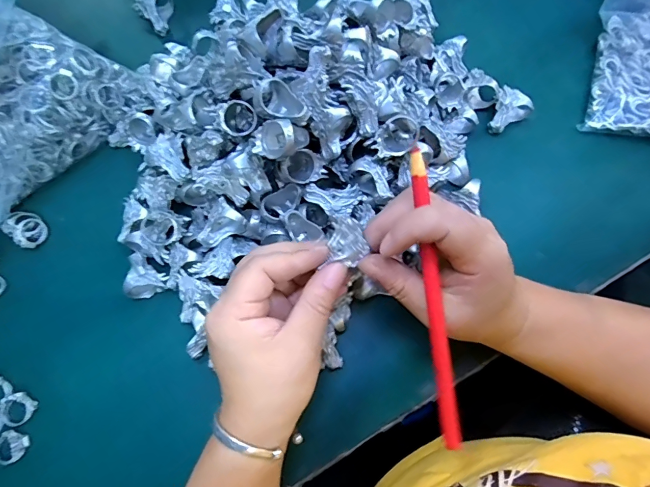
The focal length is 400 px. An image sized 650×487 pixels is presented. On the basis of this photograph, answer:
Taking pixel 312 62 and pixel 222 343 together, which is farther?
pixel 312 62

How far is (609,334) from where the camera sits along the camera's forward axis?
0.26 metres

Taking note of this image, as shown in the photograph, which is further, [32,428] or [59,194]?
[59,194]

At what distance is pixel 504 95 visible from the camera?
1.136ft

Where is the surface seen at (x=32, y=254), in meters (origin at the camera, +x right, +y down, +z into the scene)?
(-0.241, 0.009, 0.329)

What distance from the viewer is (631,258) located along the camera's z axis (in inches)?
12.18

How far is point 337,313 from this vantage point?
288 mm

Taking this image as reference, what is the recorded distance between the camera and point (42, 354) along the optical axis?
0.31m

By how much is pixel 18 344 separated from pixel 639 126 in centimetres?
52.9

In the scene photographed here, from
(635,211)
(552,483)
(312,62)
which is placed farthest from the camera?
(635,211)

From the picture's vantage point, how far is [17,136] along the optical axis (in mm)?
304

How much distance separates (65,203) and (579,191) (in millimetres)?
436

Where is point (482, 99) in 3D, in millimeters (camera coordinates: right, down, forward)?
(141, -130, 360)

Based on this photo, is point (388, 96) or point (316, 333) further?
point (388, 96)

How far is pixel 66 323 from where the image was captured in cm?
31.9

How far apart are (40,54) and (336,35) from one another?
0.752 ft

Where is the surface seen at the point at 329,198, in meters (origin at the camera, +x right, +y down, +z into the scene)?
(0.003, -0.032, 0.287)

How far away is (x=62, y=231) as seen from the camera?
0.34 meters

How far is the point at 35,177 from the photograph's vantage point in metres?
0.33

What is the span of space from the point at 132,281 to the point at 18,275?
0.11 meters

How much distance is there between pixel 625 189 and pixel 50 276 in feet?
1.57

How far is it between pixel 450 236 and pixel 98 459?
301 mm

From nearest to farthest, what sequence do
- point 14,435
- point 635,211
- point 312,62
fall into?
point 312,62
point 14,435
point 635,211
